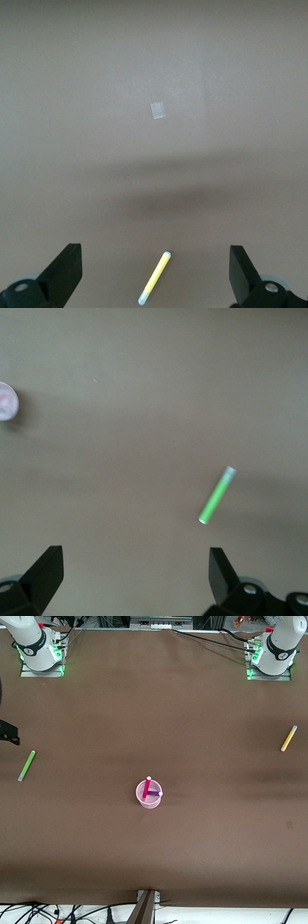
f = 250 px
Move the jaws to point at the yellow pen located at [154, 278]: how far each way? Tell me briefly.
It needs 0.027 m left and 0.230 m down.
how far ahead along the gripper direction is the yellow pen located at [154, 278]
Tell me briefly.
About 0.348 m, forward only.
